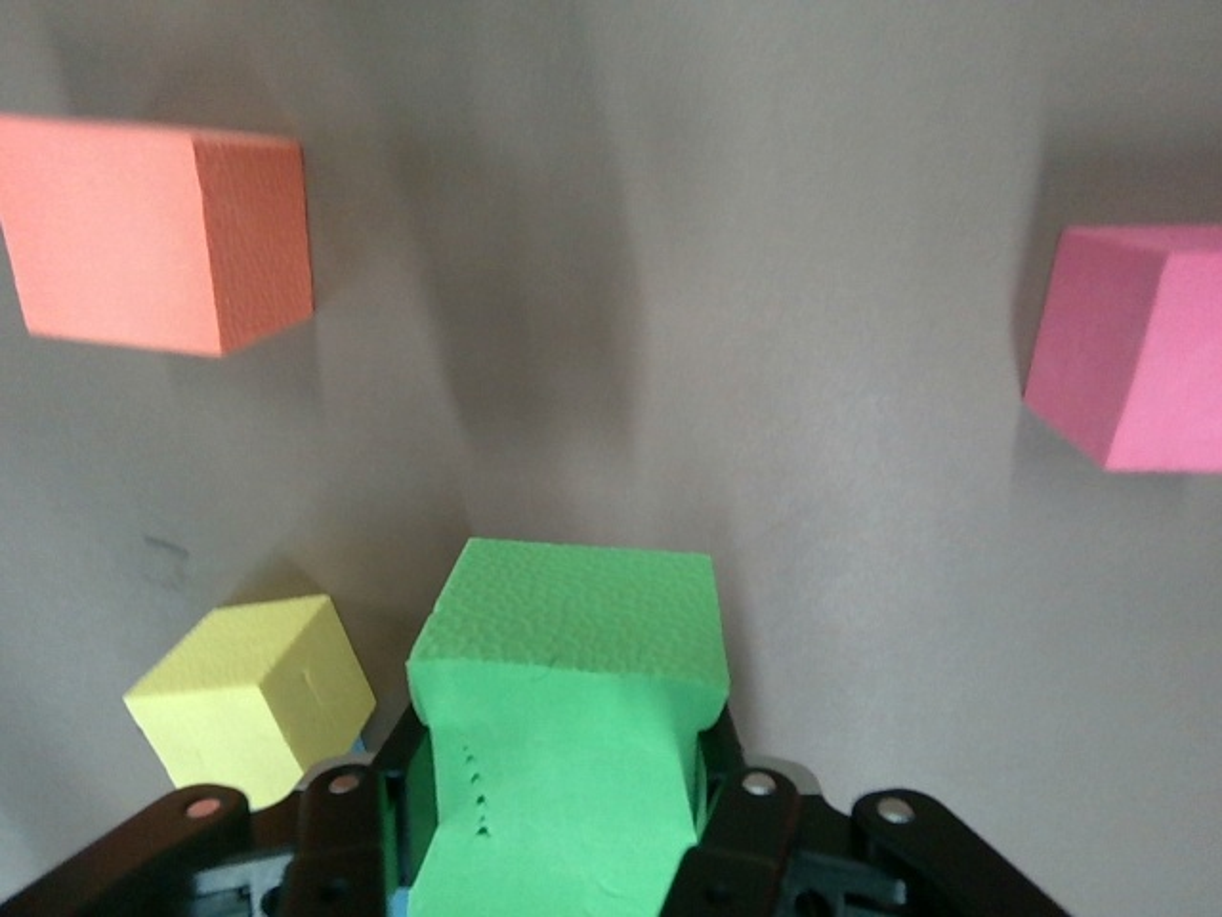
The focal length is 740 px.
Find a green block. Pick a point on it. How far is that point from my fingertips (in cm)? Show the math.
Where the fingertips would meet: pixel (570, 746), depth ≈ 16.4 cm
Green block: pixel (566, 667), depth ≈ 13.0 cm
Ahead = object depth − fingertip depth = 13.0 − 16.4 = -3.4 cm
Right of the fingertips ≈ 0.1 cm
Down from the fingertips ≈ -2.7 cm
Total distance = √(ahead² + right² + down²) = √((-3.4)² + 0.1² + (-2.7)²) = 4.3 cm
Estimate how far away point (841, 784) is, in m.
0.338
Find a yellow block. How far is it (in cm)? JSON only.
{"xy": [260, 696], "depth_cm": 27.5}
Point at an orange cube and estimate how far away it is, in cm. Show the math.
Position in the image: (155, 237)
Opposite edges: (147, 348), (162, 127)
Span in pixels = √((162 − 147)² + (348 − 127)²) = 222 px
Real span ≈ 6.3 cm
Distance from the camera = focal length × real span / span in pixels = 740 × 6.3 / 222 = 21.0 cm
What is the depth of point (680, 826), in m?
0.139
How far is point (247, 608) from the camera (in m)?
0.330
